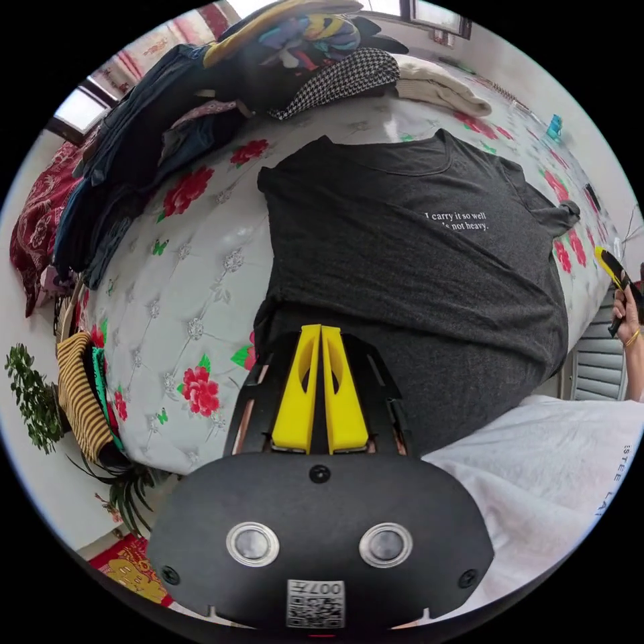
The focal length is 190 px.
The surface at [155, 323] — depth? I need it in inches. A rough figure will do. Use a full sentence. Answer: The surface at [155, 323] has a depth from the camera of 11 inches.
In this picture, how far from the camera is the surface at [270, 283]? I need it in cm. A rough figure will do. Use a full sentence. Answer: The z-distance from the camera to the surface at [270, 283] is 24 centimetres.
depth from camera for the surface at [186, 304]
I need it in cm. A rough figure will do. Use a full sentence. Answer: Looking through the camera, the surface at [186, 304] is about 27 centimetres away.
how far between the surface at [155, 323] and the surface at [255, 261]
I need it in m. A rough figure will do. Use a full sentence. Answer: Taking depth into account, the surface at [155, 323] and the surface at [255, 261] are 0.25 metres apart.
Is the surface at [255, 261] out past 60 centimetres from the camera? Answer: nope
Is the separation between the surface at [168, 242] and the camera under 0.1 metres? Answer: nope
